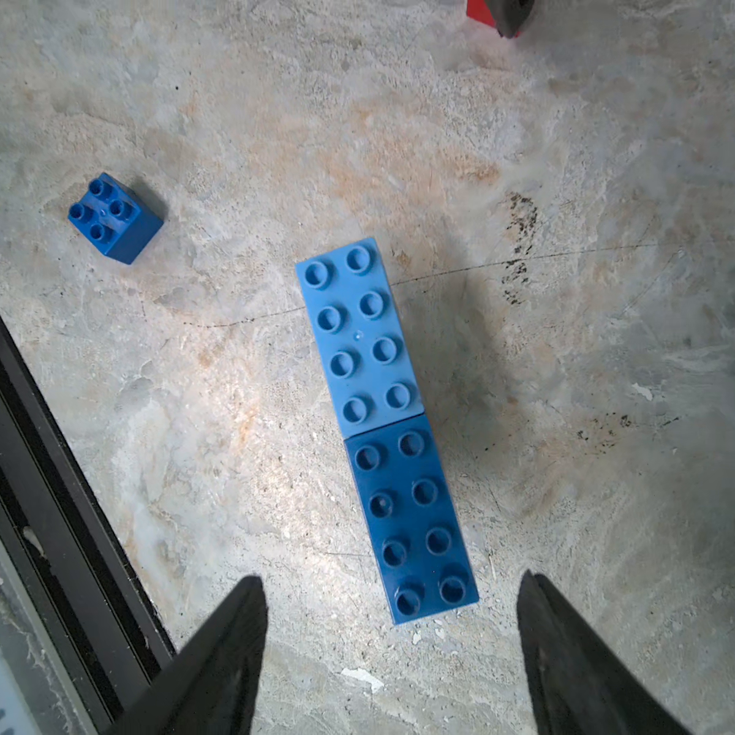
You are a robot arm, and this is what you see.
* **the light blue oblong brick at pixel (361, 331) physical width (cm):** 3.1
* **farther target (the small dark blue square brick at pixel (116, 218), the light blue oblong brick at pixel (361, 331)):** small dark blue square brick
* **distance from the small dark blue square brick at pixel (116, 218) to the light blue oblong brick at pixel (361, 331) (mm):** 164
